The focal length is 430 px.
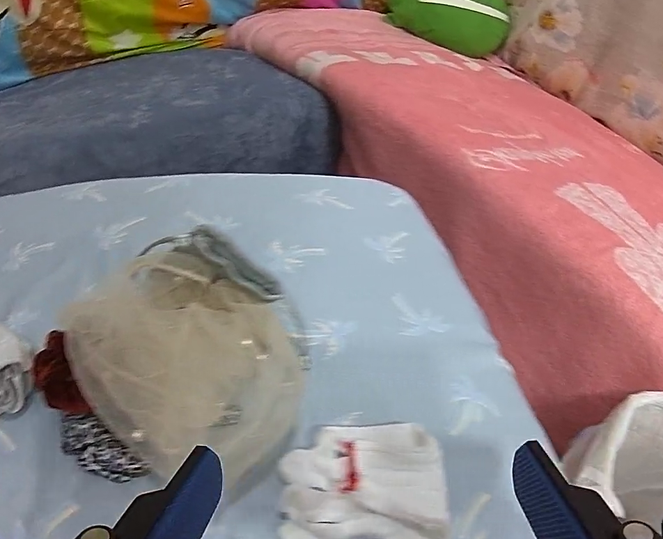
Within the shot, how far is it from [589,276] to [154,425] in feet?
1.37

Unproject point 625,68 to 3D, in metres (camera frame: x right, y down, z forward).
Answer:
(0.686, -0.525, 0.779)

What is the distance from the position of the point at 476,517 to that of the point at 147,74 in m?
0.87

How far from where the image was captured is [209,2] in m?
0.80

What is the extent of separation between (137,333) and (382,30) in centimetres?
101.1

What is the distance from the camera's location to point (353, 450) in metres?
0.23

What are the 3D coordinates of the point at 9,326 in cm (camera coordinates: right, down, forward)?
(-25.7, 3.3, 26.7)

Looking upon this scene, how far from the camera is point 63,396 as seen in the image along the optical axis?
20.1 centimetres

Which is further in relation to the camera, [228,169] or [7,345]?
[228,169]

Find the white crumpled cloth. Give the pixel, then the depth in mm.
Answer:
[365,490], 214 mm

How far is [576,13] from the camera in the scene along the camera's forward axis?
81.6 cm

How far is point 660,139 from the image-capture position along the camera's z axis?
775 mm

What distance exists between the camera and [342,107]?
679 mm

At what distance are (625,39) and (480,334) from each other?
935 mm

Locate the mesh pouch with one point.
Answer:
[192, 356]

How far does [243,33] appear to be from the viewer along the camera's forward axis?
2.864 feet

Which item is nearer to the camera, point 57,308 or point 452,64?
point 57,308

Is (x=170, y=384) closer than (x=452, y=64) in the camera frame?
Yes

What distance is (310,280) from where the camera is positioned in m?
0.35
